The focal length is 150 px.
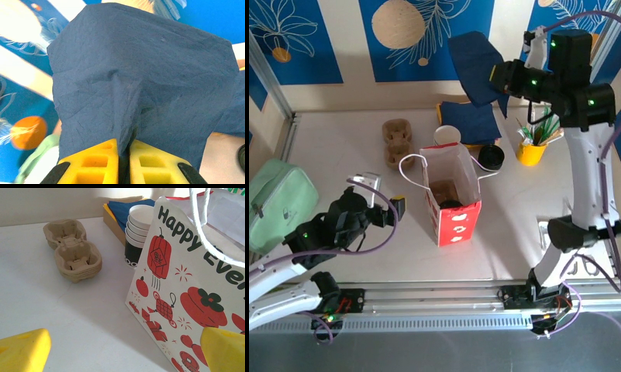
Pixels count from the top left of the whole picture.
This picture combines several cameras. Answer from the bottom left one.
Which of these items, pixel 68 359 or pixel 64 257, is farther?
pixel 64 257

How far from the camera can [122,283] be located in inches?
16.36

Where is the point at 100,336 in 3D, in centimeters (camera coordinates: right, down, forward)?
(-4.7, 12.2, 32.2)

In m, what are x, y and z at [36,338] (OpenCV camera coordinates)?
(-0.047, 0.032, 0.080)

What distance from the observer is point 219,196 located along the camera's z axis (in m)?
0.225

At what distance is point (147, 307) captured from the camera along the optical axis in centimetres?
28.8

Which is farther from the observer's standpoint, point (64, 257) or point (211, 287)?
point (64, 257)

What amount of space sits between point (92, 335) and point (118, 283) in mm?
153

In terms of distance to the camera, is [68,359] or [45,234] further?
[45,234]

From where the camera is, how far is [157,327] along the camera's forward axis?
0.286m

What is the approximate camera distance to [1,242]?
0.454 m

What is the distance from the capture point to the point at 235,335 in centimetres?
7.7

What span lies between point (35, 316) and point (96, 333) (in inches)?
5.52

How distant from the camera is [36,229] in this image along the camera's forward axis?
20.11 inches

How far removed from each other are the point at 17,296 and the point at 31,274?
72 mm

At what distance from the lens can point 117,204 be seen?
543 mm

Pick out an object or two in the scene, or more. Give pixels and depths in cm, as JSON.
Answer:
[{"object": "bag", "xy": [191, 284], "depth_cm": 17.6}]

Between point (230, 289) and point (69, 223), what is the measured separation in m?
0.442
